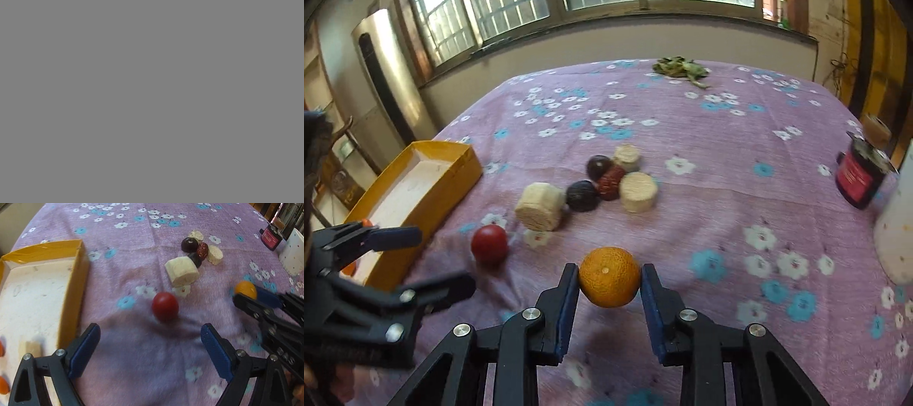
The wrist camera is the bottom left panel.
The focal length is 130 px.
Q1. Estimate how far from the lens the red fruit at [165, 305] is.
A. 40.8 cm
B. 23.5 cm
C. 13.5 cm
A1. C

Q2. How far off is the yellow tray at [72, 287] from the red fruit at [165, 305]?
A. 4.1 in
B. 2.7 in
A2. A

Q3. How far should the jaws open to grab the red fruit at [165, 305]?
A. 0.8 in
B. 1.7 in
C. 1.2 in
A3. C

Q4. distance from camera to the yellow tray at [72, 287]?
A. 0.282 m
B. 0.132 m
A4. B

